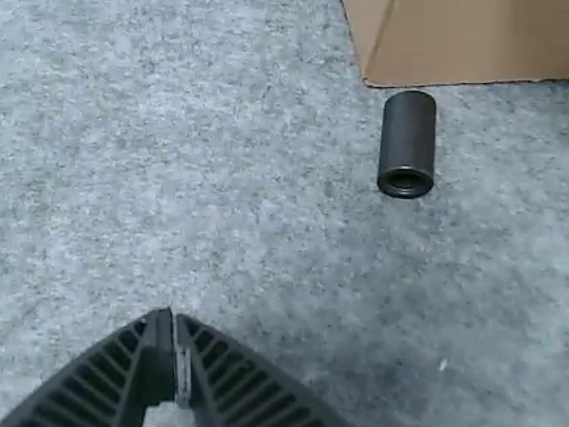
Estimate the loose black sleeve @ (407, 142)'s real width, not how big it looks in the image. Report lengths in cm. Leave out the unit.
1.8
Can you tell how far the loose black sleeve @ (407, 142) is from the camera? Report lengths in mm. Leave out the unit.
200
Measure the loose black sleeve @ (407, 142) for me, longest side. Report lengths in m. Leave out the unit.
0.038
